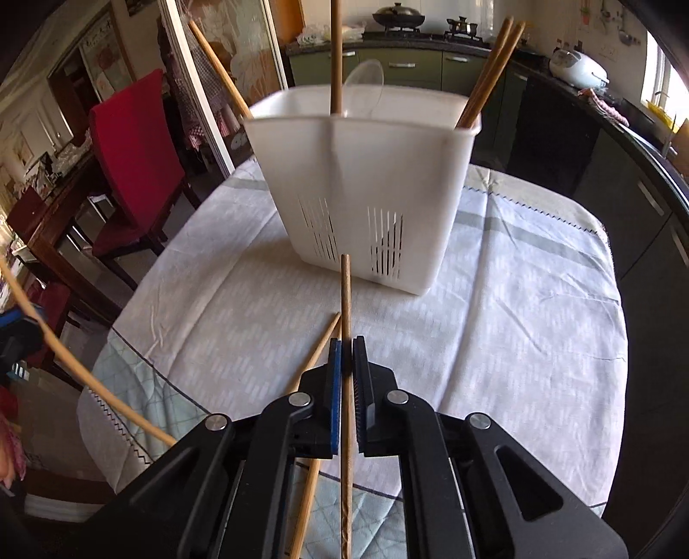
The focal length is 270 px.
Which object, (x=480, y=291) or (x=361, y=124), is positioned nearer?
(x=361, y=124)

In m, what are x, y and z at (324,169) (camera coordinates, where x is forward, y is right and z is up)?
(0.142, -0.010, 0.066)

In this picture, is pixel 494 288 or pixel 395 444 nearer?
pixel 395 444

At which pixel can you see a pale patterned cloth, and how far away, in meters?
(516, 301), 0.205 meters

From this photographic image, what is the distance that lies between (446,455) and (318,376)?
53mm

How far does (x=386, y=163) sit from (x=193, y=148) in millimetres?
1348

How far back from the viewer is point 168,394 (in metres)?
0.194

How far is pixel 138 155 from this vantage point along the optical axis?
2.222ft

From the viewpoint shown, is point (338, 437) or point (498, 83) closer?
point (338, 437)

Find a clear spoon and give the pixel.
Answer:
(366, 81)

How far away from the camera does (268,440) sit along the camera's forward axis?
0.189ft

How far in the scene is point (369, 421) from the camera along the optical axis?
7.0 cm

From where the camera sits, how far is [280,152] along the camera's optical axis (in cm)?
14.2

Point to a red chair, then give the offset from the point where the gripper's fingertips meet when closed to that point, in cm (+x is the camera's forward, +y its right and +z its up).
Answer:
(133,155), offset (52.0, -75.7, 50.2)

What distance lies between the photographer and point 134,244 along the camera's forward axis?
830 mm

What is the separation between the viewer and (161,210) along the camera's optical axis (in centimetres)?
90.8

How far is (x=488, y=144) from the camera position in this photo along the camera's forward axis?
1.389m

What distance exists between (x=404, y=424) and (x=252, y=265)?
23.4 cm

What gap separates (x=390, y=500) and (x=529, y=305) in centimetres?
20.1

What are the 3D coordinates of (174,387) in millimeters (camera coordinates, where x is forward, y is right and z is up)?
(198, -156, -97)
